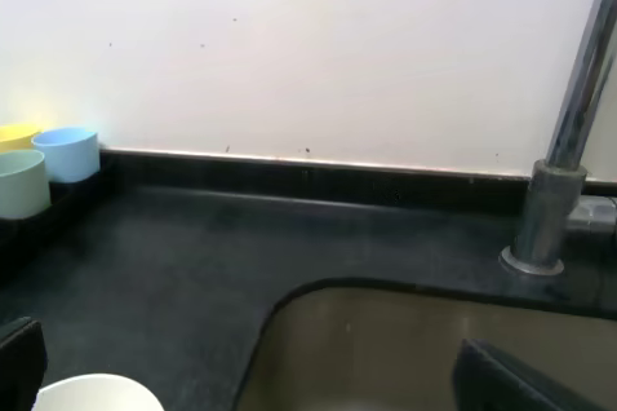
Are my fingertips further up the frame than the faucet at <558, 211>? no
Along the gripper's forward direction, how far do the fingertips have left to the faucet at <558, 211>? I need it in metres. about 0.248 metres
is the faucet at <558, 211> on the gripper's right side yes
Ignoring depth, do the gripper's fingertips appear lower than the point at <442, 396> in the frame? no
